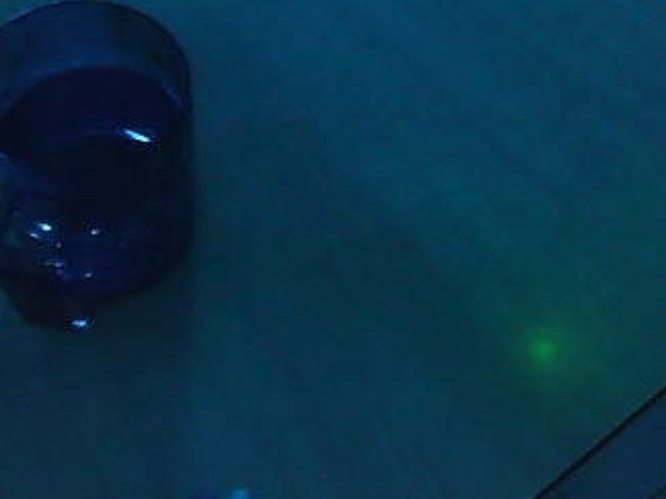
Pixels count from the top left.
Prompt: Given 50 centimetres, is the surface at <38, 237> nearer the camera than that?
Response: yes

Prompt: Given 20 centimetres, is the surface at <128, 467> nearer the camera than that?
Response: no

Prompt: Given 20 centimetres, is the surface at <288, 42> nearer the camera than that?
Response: no

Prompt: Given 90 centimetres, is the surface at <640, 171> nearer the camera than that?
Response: yes

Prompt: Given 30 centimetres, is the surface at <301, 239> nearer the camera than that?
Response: no

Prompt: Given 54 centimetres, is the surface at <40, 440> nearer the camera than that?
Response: yes

